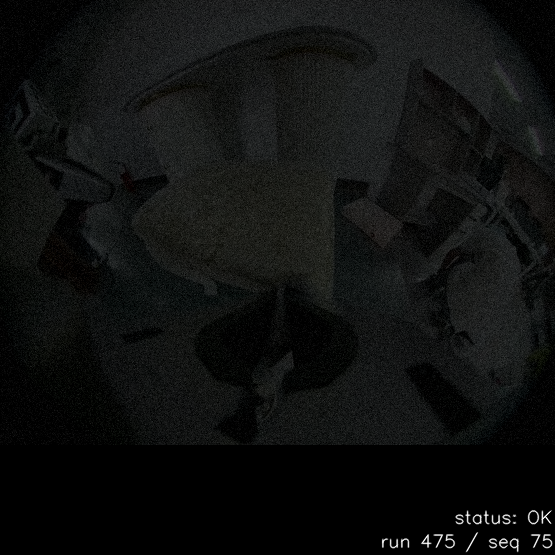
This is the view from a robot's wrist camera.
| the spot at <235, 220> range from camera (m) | 0.14 |
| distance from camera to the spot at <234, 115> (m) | 0.75 |
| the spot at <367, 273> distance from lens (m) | 0.50 |
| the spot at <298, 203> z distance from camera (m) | 0.15 |
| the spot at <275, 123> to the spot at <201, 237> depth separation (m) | 0.63 |
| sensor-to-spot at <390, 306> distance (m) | 0.38 |
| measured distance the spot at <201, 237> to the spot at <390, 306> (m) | 0.66 |
